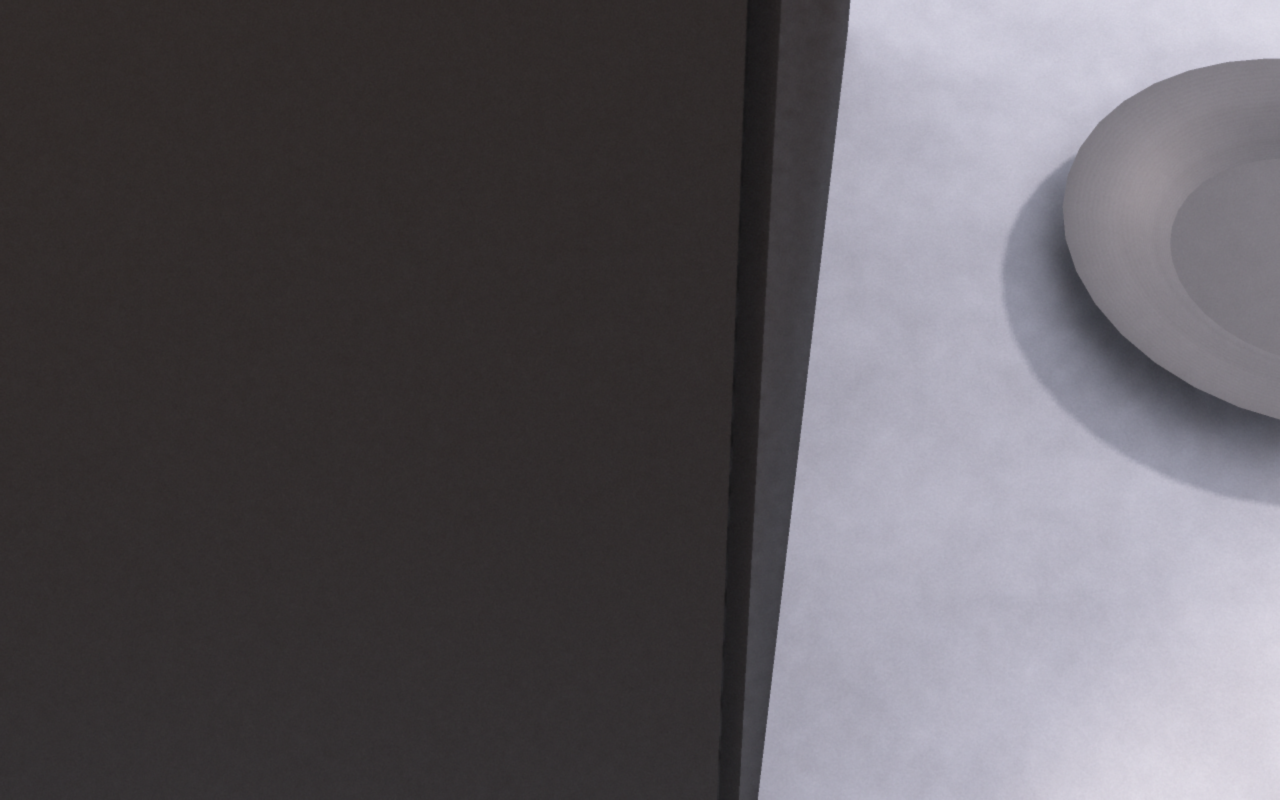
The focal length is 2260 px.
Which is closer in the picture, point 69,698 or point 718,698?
point 718,698

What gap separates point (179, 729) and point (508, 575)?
83 mm

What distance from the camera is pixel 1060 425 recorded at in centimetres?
60.4

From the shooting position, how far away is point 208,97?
27.1cm

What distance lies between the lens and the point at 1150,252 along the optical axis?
63.3 centimetres

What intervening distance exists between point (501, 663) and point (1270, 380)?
308 mm

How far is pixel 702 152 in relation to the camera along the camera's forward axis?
267 millimetres

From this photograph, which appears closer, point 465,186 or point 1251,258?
point 465,186

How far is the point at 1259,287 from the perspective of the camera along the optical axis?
0.629 metres

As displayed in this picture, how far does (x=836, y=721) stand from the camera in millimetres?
545

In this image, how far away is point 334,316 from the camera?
299 mm

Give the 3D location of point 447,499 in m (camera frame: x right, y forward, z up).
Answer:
(-0.028, 0.327, -0.014)

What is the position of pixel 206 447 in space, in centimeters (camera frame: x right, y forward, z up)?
(-6.2, 32.5, -0.7)

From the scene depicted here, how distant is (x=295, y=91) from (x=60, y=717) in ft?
0.539

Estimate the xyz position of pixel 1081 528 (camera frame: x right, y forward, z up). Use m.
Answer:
(0.114, 0.582, -0.033)

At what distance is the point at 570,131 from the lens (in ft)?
0.876

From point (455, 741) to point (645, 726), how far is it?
34 mm

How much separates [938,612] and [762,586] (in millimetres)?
174

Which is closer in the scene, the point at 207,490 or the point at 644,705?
the point at 207,490

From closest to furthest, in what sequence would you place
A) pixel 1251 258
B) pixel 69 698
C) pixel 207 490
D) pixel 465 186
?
pixel 465 186
pixel 207 490
pixel 69 698
pixel 1251 258

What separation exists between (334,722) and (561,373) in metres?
0.105

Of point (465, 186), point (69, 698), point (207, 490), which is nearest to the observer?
point (465, 186)

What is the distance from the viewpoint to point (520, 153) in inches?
10.67
